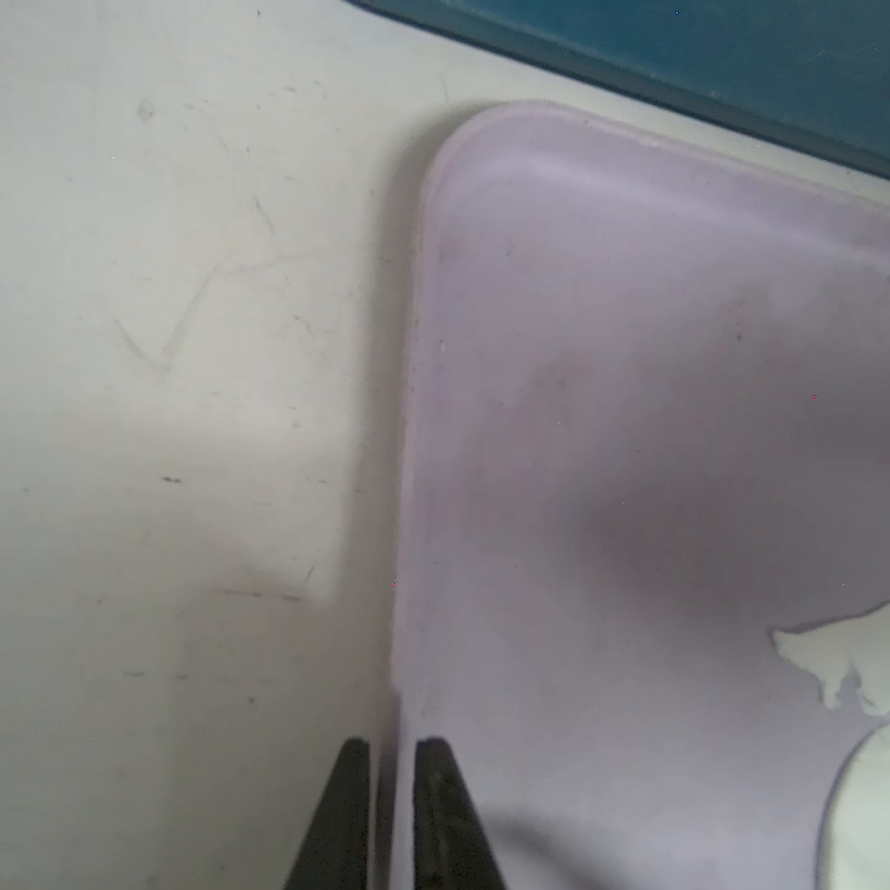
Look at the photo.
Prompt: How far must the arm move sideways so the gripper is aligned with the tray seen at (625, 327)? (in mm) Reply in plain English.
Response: About 57 mm right, I think.

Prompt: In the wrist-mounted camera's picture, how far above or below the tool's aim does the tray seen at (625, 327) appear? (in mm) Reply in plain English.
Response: Should be 57 mm up.

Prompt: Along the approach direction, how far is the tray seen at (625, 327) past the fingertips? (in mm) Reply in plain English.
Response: 66 mm more.

